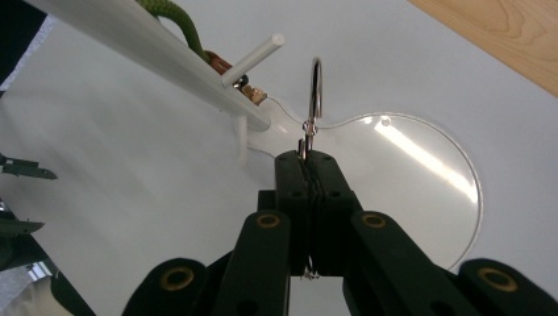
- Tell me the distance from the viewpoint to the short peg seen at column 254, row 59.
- 16 cm from the camera.
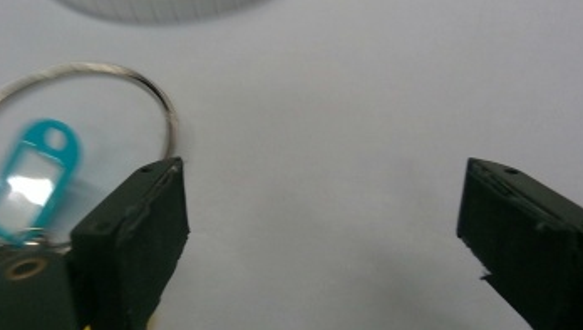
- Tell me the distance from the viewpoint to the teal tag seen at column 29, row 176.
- 12 cm from the camera.
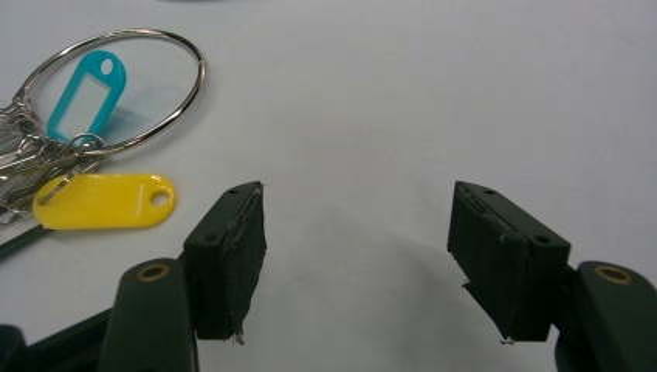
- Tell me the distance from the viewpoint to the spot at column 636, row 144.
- 15 cm from the camera.
